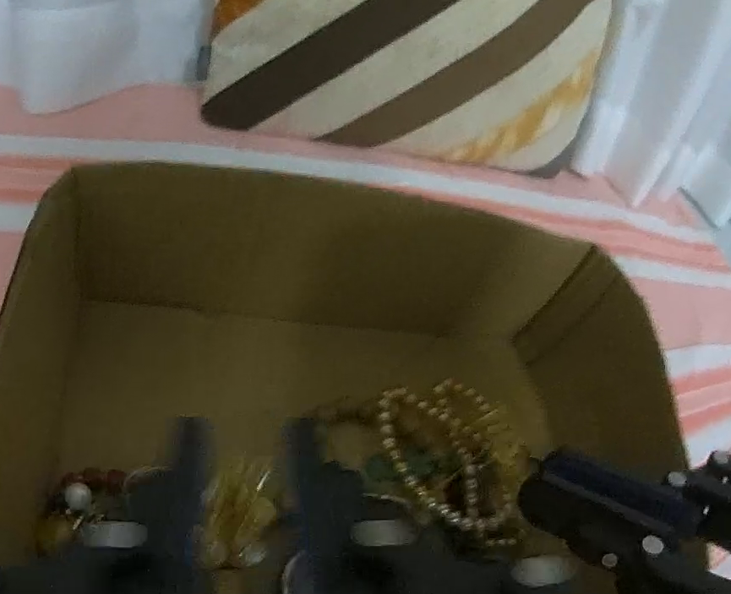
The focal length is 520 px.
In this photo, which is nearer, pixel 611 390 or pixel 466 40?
pixel 611 390

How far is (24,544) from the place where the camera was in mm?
137

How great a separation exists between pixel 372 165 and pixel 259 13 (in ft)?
0.497

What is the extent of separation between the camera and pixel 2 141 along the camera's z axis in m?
0.297

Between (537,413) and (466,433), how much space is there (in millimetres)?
71

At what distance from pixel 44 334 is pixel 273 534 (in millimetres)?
125

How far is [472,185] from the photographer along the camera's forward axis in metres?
0.456

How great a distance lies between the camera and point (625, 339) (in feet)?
0.852

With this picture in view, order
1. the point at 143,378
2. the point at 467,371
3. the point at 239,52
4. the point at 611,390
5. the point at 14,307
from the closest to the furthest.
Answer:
the point at 14,307
the point at 143,378
the point at 611,390
the point at 467,371
the point at 239,52

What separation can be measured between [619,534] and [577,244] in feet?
0.588

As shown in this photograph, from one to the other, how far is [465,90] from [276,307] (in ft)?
0.838

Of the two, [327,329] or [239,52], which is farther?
[239,52]

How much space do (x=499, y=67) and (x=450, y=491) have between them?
0.328 meters

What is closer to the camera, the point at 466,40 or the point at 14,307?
the point at 14,307

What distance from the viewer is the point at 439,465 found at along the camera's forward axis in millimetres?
242

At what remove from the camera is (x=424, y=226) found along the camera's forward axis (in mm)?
242

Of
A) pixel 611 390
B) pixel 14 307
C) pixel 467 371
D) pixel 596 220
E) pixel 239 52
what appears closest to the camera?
pixel 14 307

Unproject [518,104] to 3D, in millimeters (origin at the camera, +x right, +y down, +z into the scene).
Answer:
(141, -165, 426)

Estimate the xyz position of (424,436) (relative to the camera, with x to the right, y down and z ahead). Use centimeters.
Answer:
(3.1, 6.8, 25.3)

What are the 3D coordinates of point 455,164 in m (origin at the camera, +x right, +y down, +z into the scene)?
(0.087, -0.120, 0.468)

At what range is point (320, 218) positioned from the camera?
22.6cm

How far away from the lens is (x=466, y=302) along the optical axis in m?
0.293

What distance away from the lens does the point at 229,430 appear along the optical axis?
228 mm
